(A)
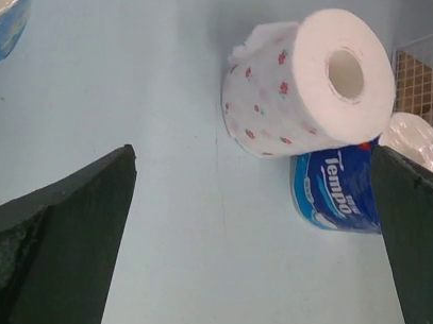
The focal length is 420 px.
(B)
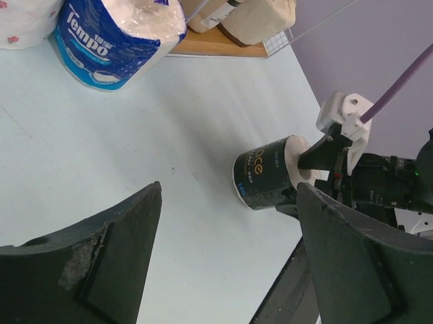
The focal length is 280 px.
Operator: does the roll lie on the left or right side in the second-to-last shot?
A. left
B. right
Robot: B.
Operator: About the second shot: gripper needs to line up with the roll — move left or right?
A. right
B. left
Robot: B.
